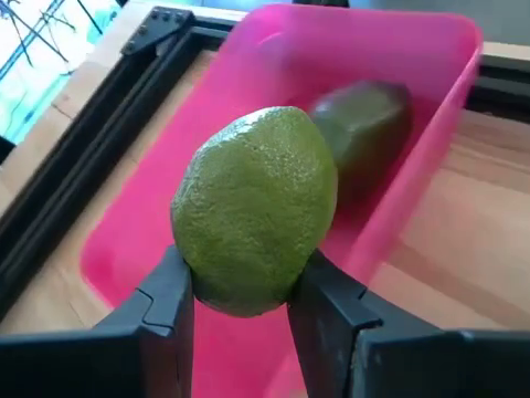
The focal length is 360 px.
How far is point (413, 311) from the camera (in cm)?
16.5
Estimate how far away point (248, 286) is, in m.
0.09
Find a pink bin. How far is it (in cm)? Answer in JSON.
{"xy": [299, 50], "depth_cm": 22.6}
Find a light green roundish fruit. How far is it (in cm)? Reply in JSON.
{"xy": [252, 208], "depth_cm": 8.2}
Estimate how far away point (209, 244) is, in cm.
8.5
